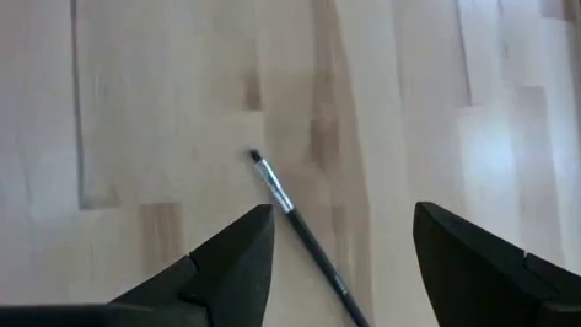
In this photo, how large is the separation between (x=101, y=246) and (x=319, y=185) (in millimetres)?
114

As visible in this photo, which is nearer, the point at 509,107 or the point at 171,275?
the point at 171,275

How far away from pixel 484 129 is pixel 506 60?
0.186 ft

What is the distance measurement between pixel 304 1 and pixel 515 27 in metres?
0.17

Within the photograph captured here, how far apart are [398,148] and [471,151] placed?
0.06 metres

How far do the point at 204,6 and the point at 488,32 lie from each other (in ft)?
0.65

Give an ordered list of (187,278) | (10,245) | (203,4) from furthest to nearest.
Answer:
(203,4)
(10,245)
(187,278)

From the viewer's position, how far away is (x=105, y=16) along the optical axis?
195mm

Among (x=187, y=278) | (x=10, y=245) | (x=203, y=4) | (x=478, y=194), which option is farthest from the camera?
(x=478, y=194)

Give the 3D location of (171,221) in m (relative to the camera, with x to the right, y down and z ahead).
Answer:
(-0.058, 0.029, 0.201)

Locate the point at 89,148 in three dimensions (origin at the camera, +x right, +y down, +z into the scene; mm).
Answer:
(-93, -7, 191)

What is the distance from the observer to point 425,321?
24.8 centimetres

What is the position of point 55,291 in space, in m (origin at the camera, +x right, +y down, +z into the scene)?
(-0.104, 0.057, 0.184)

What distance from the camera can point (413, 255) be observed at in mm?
246

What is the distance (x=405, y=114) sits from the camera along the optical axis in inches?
9.79

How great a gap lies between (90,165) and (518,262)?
0.595 ft

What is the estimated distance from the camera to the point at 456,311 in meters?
0.09

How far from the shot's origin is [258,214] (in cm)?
9.9

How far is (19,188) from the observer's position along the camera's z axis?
181mm

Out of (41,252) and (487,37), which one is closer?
(41,252)

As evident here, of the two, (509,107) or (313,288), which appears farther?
(509,107)

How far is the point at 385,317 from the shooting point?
23.8cm

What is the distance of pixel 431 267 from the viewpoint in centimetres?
9.8
